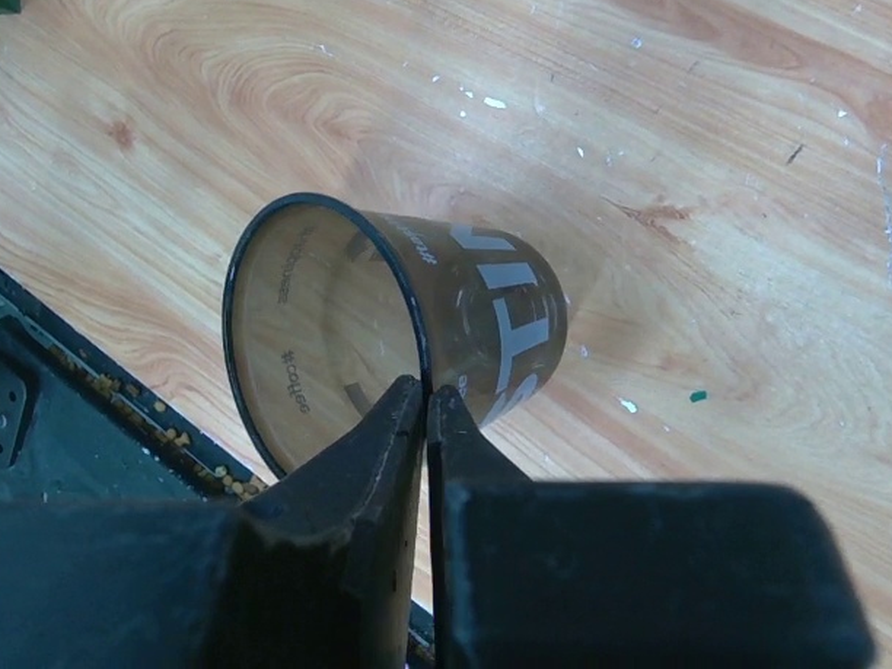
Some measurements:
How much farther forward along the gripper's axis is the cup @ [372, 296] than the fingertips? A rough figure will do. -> 0.05 meters.
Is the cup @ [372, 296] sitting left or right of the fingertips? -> Left.
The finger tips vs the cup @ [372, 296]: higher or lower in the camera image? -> Lower.
